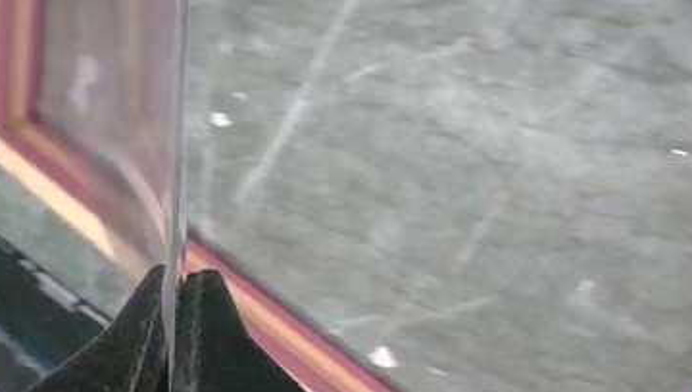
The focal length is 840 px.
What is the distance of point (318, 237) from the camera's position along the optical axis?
12.07 inches

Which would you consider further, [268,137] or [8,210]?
[8,210]

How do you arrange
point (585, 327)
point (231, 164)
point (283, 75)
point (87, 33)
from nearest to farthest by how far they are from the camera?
point (585, 327)
point (283, 75)
point (231, 164)
point (87, 33)

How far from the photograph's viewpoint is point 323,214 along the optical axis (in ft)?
0.988

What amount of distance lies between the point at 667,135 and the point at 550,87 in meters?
0.032

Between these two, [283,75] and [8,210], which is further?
[8,210]

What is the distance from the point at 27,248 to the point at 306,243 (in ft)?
0.673

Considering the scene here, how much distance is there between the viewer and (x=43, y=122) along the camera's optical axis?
0.390 meters

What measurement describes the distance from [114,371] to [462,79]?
181 mm

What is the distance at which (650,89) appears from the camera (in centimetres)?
22.3

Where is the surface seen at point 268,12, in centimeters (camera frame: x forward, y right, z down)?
(28.7, -2.8, -6.4)

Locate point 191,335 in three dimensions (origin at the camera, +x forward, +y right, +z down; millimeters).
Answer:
(103, -20, 17)

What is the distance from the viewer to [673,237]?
232 millimetres

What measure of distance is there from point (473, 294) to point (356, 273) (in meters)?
0.045

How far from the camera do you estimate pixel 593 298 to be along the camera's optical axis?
0.251 meters

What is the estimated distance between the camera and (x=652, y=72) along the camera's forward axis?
22.1 cm

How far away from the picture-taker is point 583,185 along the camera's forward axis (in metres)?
0.242
